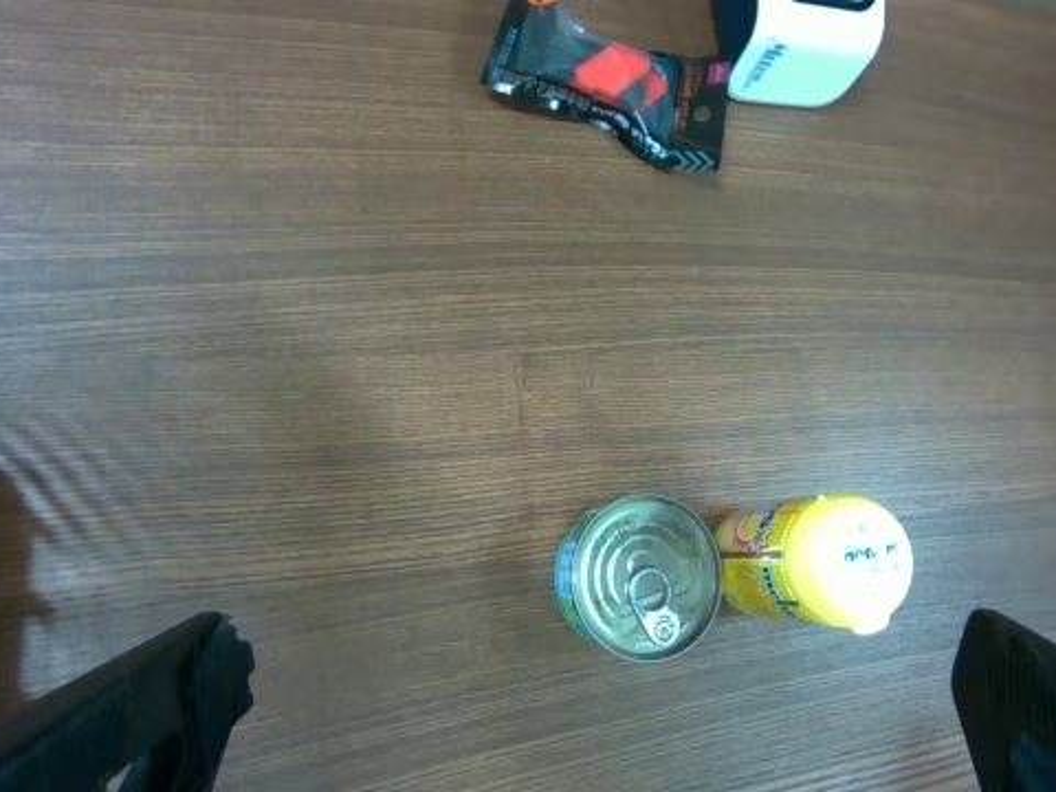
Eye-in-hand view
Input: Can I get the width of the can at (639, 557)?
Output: Approx. 0.078 m
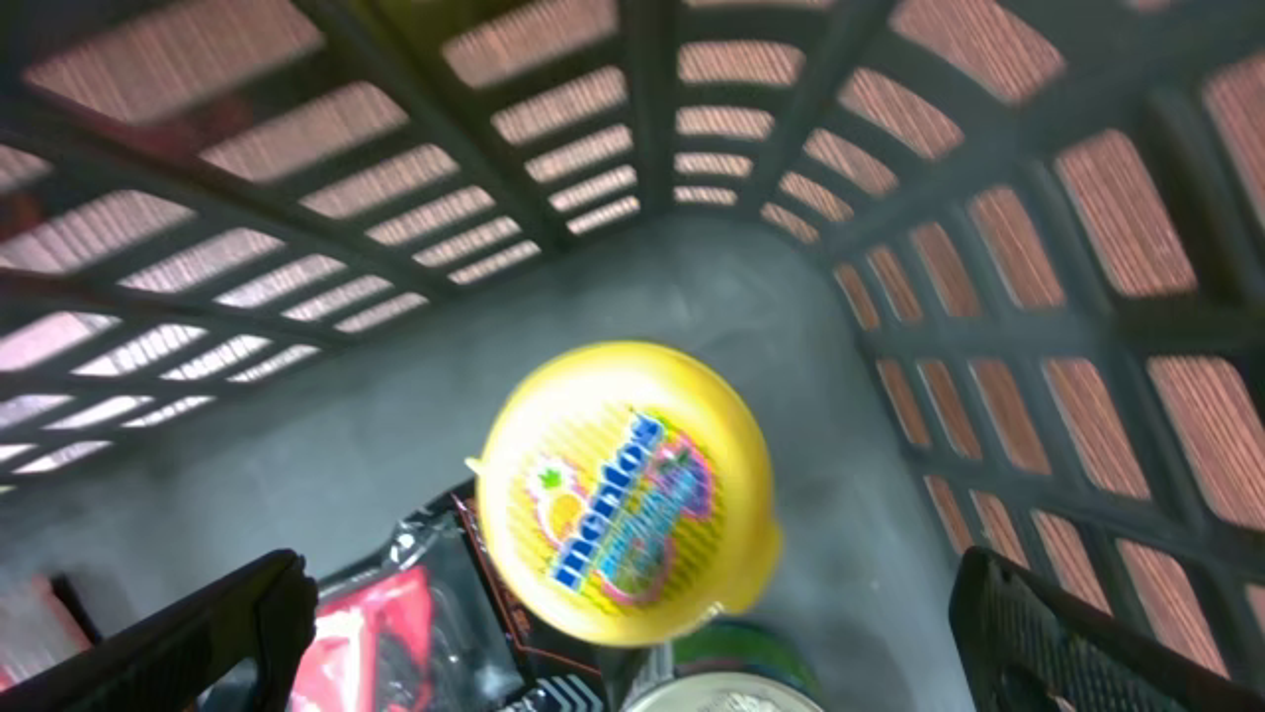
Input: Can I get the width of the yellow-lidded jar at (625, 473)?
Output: Approx. 0.054 m
